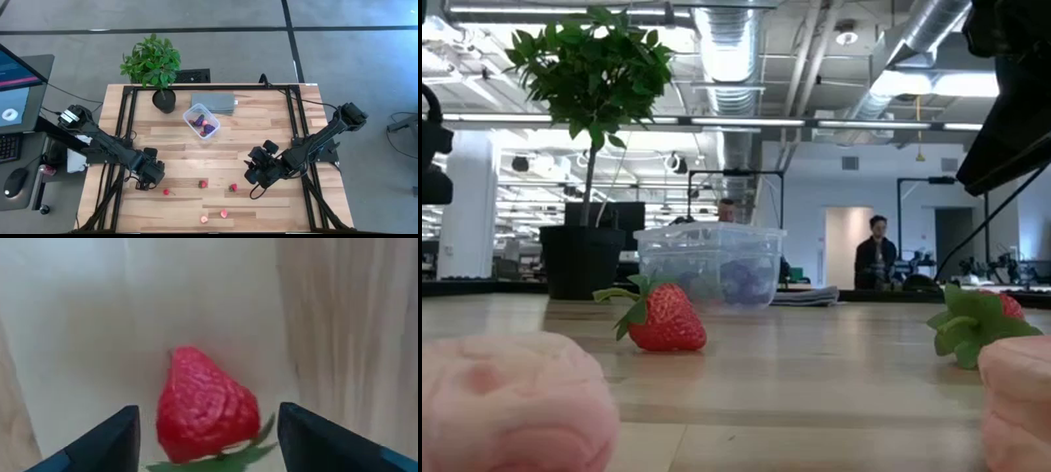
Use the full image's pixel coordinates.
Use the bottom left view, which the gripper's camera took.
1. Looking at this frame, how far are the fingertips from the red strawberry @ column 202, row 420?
Roughly 1.5 cm.
